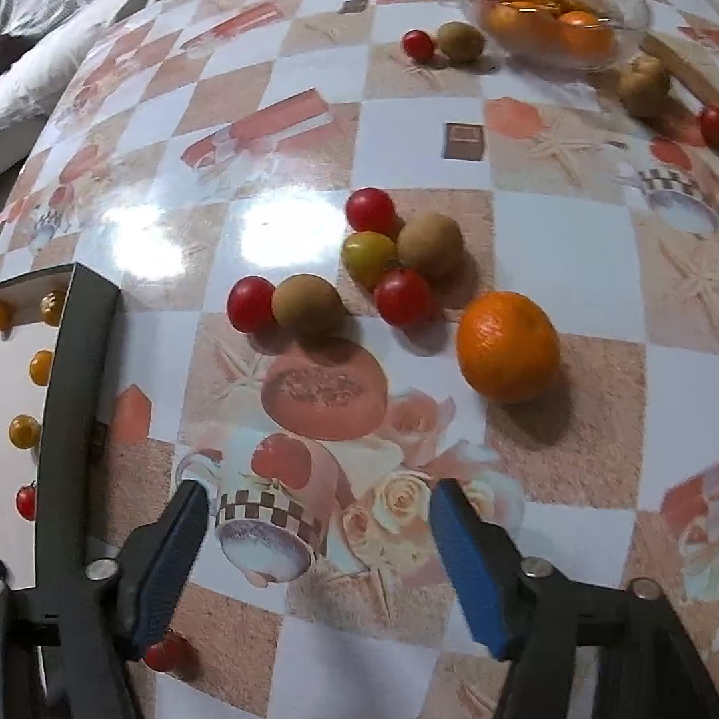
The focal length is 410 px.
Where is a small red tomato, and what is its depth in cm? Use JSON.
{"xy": [251, 295], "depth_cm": 16.3}
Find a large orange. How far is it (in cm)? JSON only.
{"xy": [507, 341], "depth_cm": 11.5}
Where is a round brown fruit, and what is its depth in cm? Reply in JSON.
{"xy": [429, 241], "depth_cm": 14.0}
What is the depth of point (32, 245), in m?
0.274
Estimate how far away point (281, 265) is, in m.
0.183
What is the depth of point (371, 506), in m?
0.150
